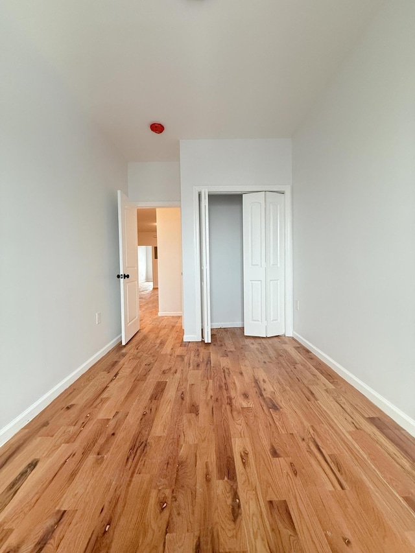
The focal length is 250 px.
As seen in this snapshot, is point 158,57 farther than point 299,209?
No

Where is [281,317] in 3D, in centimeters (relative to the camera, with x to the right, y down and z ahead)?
(104, 58, 354)

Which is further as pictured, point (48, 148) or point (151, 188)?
point (151, 188)

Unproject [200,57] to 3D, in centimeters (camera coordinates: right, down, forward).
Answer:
(-6, -175, 202)

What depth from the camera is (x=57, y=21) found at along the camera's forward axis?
5.46ft

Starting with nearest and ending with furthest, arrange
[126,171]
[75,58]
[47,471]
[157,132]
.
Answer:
[47,471], [75,58], [157,132], [126,171]

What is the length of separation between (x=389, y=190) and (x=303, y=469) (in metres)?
1.74

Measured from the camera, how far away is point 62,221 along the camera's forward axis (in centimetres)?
219

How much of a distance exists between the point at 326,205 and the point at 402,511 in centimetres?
228

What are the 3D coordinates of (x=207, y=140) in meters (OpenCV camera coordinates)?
(0.00, -1.79, 3.34)

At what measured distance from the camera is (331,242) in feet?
7.95

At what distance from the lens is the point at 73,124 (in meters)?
2.40

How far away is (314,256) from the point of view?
279 cm

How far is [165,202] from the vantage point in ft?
12.9

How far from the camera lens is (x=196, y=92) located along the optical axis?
2.41 m

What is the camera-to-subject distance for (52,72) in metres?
2.04

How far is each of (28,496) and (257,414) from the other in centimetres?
127

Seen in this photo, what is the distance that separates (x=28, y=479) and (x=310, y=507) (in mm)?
1308

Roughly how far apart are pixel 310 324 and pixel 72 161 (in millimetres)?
3000

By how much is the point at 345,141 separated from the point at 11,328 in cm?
289

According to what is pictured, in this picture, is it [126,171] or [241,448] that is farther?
[126,171]

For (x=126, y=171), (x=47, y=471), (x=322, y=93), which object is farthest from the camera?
(x=126, y=171)

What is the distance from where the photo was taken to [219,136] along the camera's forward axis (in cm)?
326
